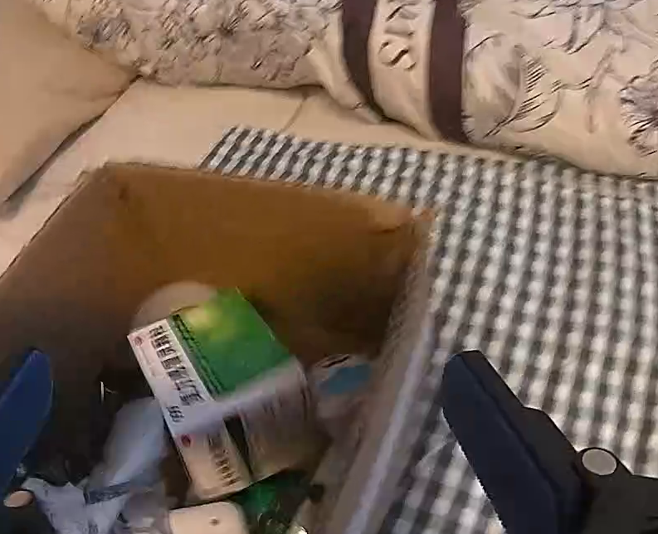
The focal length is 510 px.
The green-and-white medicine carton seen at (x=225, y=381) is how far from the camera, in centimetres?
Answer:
Close to 26.1 centimetres.
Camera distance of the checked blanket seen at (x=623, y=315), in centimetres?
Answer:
The depth is 33.1 centimetres.
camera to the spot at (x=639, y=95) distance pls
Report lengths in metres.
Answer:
Roughly 0.367 metres.
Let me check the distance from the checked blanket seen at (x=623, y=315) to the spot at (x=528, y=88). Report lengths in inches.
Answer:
Looks like 8.1 inches.
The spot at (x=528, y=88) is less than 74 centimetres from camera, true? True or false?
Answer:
True.
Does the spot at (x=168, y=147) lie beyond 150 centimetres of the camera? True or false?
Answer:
False.
